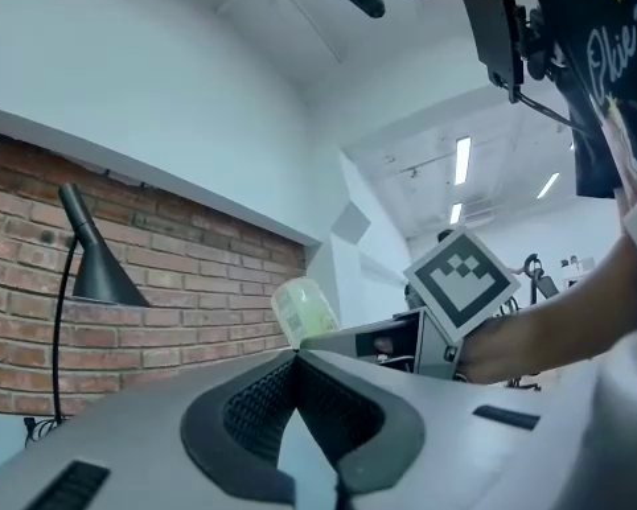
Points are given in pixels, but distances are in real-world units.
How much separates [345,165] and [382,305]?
1.925 meters

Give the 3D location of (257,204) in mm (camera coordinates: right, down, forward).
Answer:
(-240, -201, 743)

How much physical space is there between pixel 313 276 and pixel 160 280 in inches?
31.25

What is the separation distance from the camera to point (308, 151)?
1.353 meters

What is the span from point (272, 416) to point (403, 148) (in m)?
3.512

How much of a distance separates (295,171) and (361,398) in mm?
1169

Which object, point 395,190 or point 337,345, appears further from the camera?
point 395,190

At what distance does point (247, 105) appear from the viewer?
850mm

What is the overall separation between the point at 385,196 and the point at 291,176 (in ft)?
11.279

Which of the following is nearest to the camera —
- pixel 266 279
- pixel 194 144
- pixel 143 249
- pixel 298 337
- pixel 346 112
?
pixel 298 337

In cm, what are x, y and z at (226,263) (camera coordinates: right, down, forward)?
(-35.0, 3.4, 71.2)

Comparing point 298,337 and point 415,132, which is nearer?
point 298,337

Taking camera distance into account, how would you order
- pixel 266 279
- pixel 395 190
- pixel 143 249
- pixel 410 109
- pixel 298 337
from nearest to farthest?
1. pixel 298 337
2. pixel 143 249
3. pixel 266 279
4. pixel 410 109
5. pixel 395 190

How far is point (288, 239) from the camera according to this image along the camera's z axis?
109.8 centimetres

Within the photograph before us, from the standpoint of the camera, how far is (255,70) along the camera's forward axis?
3.350 ft

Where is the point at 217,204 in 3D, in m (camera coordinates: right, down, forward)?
(-0.353, -0.180, 0.633)

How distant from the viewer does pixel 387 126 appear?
120.1 cm

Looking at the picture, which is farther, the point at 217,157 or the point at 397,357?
the point at 217,157

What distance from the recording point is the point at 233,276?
0.724m

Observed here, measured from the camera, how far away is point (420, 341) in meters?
0.131

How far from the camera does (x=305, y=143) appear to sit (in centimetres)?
135.4

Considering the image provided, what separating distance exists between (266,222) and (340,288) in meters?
0.532

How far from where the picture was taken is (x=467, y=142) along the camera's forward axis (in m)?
2.234
